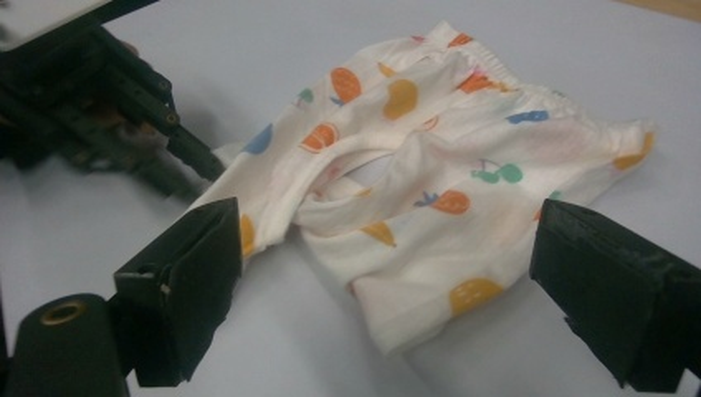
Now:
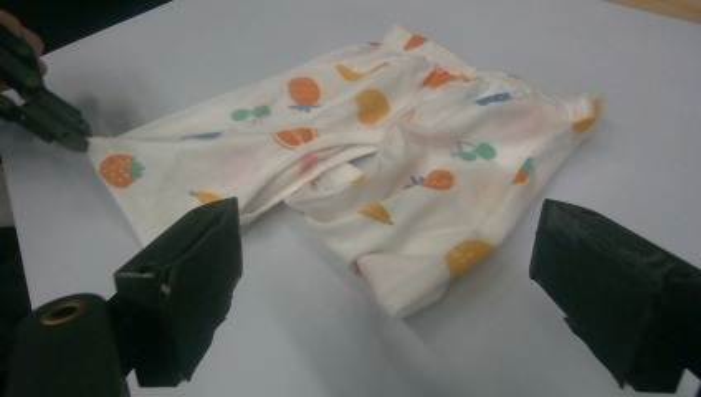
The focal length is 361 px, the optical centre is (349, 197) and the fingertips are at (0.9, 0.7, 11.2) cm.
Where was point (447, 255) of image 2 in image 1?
[451, 292]
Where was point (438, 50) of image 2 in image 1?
[483, 52]
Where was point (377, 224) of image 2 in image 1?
[379, 244]
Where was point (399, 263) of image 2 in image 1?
[397, 292]
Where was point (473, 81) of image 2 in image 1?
[511, 93]
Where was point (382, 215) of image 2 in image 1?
[385, 236]
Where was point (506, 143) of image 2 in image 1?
[536, 166]
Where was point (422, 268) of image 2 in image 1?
[422, 303]
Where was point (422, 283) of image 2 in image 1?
[420, 321]
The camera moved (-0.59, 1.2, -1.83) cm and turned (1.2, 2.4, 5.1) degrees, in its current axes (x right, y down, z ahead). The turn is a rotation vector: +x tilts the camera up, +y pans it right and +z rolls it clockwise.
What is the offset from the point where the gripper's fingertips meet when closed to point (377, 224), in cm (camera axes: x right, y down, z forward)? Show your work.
Match in image 1: (379, 244)
Lens distortion: small
With the camera's turn undone = (379, 244) rotated by (-1.2, -2.4, -5.1) degrees = (368, 249)
Disparity in y = 249 - 224 = 25 px
Pixels from centre = 249 - 197 = 52 px
Depth = (focal length * move down - pixels from centre * move ahead) / disparity = (361 * 1.2 - 52 * (-1.83)) / 25 = (433.2 - (-95.16)) / 25 = 528.36 / 25 = 21.1 cm
Right of the camera = (x - centre x) * depth / focal length = (377 - 349) * 21.1 / 361 = 1.6 cm
Down from the camera = (y - centre y) * depth / focal length = (224 - 197) * 21.1 / 361 = 1.6 cm
From the fingertips = (right, down, depth) - fingertips = (1.6, 1.6, 21.1) - (0.9, 0.7, 11.2) = (0.7, 0.9, 9.9) cm
If I closed now, would that point be between the fingertips? no
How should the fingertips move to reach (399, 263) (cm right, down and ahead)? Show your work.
Match in image 1: (397, 292)
Lens distortion: small
With the camera's turn undone = (397, 292) rotated by (-1.2, -2.4, -5.1) degrees = (391, 296)
Disparity in y = 296 - 263 = 33 px
Pixels from centre = 296 - 197 = 99 px
Depth = (focal length * move down - pixels from centre * move ahead) / disparity = (361 * 1.2 - 99 * (-1.83)) / 33 = (433.2 - (-181.17)) / 33 = 614.37 / 33 = 18.6 cm
Right of the camera = (x - centre x) * depth / focal length = (399 - 349) * 18.6 / 361 = 2.6 cm
Down from the camera = (y - centre y) * depth / focal length = (263 - 197) * 18.6 / 361 = 3.4 cm
From the fingertips = (right, down, depth) - fingertips = (2.6, 3.4, 18.6) - (0.9, 0.7, 11.2) = (1.7, 2.7, 7.4) cm
If I closed now, would that point be between the fingertips? no
